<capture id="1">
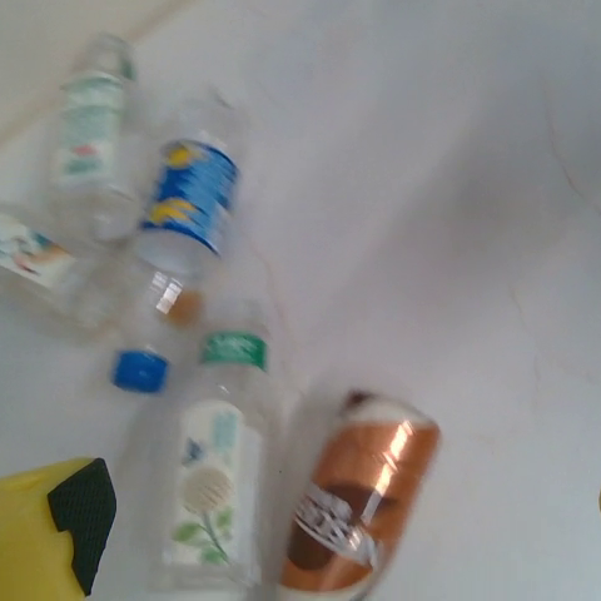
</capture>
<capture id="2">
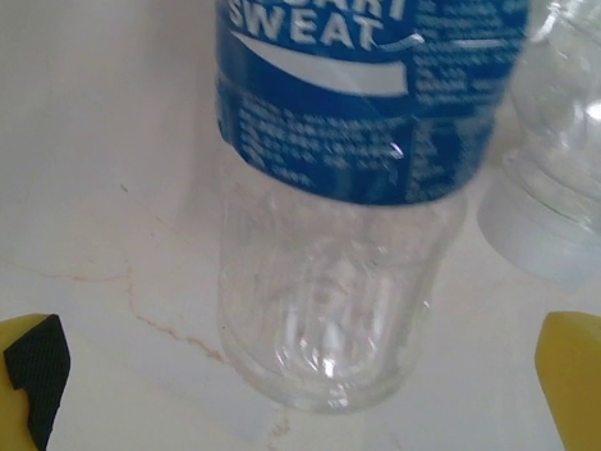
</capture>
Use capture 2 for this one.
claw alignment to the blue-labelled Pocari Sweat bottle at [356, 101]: right: 0.009 m; up: 0.042 m
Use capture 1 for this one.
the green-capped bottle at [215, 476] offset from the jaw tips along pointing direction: 0.110 m
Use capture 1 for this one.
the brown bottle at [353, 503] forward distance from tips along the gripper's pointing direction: 0.099 m
